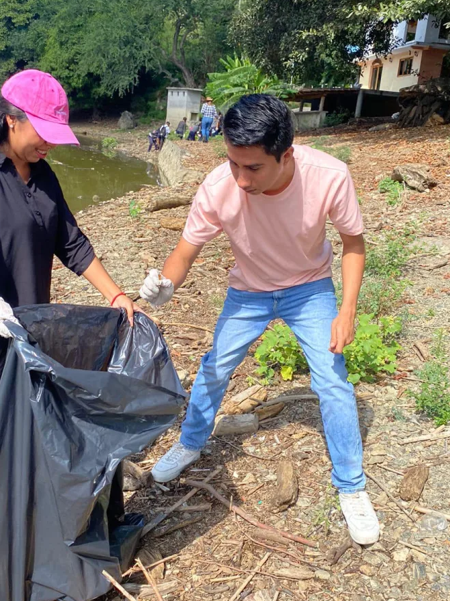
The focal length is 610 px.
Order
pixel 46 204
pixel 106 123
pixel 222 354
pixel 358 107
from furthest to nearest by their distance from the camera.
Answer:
1. pixel 106 123
2. pixel 358 107
3. pixel 222 354
4. pixel 46 204

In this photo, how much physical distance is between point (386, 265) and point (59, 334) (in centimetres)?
403

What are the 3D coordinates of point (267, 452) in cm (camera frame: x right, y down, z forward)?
(24, 86, 347)

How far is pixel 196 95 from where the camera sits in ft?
104

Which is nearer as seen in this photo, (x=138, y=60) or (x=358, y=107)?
(x=358, y=107)

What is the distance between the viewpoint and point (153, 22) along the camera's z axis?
3742 centimetres

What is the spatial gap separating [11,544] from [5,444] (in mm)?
360

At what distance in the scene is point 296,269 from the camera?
2.80 meters

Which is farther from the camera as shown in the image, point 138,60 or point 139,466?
point 138,60

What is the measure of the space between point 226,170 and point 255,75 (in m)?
24.3

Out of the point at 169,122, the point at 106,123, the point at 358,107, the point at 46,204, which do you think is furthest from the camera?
the point at 106,123

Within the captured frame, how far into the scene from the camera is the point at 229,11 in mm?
36290

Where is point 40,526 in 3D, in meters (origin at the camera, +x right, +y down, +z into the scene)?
(-0.65, 0.80, 2.15)

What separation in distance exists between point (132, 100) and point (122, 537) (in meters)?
40.9

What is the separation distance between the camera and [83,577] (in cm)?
222

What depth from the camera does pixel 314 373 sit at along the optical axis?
278cm

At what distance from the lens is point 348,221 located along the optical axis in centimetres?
263

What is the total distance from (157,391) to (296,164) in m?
1.12

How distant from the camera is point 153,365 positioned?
248 cm

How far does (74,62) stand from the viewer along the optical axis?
130 ft

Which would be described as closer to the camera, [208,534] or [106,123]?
[208,534]

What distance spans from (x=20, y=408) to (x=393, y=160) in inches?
433

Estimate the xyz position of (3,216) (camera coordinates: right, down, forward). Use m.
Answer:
(-0.86, -0.33, 2.34)
